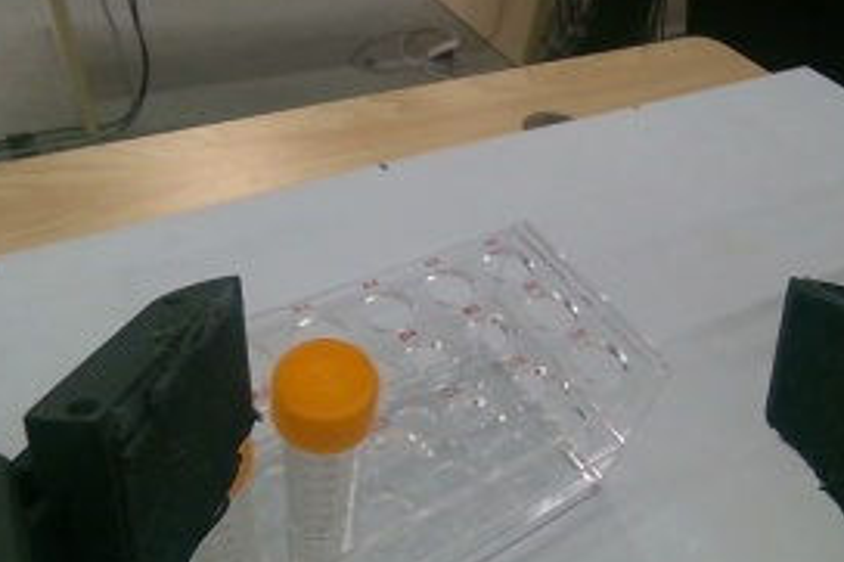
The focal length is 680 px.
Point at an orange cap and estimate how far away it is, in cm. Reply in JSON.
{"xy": [324, 377], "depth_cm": 13.0}
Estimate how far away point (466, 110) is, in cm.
48.1
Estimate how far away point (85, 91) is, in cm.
146.3
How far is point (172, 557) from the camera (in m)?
0.07
